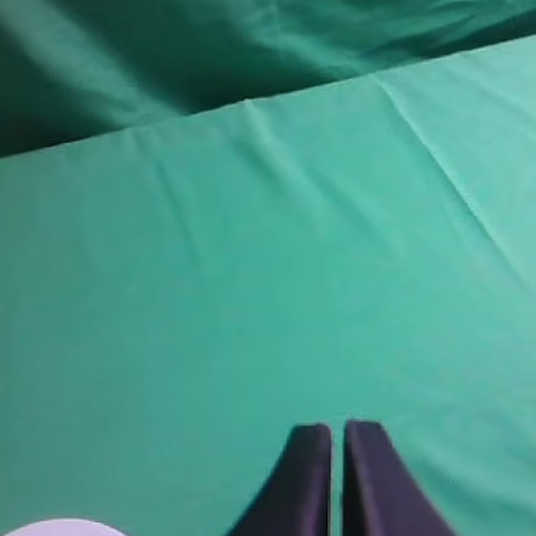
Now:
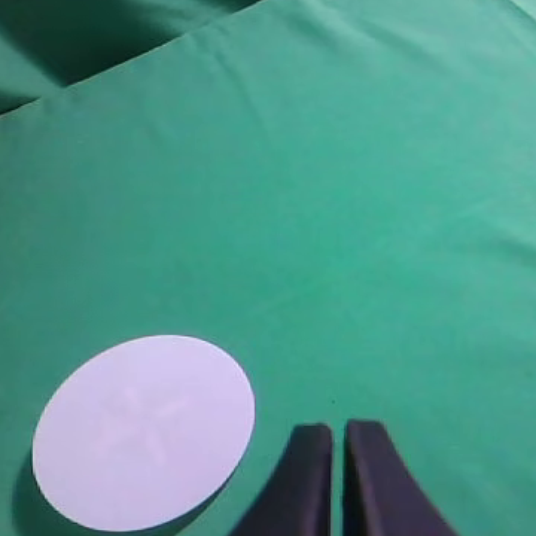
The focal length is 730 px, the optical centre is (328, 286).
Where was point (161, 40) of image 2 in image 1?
[100, 130]
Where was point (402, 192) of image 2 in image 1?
[334, 384]
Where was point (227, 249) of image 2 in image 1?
[149, 415]
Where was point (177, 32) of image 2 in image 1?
[119, 124]
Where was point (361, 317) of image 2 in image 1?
hidden
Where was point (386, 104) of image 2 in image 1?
[326, 273]
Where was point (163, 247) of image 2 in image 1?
[78, 398]
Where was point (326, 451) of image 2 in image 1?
on the gripper
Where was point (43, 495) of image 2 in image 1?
out of view
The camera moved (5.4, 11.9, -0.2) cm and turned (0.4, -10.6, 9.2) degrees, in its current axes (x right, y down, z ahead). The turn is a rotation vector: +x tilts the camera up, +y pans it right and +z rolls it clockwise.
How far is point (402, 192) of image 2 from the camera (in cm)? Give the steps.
Match in image 1: (334, 384)
Lens distortion: small
With the camera's turn undone = (334, 384) rotated by (-0.4, 10.6, -9.2) degrees = (487, 378)
Shift in y = 378 - 192 = 186 px
Pixels from centre = 378 - 286 = 92 px
Depth = (focal length * move down - pixels from centre * move ahead) / shift = (730 * 11.9 - 92 * (-0.2)) / 186 = (8687 - (-18.4)) / 186 = 8705.4 / 186 = 46.8 cm
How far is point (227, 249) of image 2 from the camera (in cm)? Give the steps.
Match in image 1: (149, 415)
Lens distortion: small
With the camera's turn undone = (149, 415) rotated by (-0.4, 10.6, -9.2) degrees = (309, 433)
Shift in y = 433 - 249 = 184 px
Pixels from centre = 433 - 286 = 147 px
Depth = (focal length * move down - pixels from centre * move ahead) / shift = (730 * 11.9 - 147 * (-0.2)) / 184 = (8687 - (-29.4)) / 184 = 8716.4 / 184 = 47.4 cm
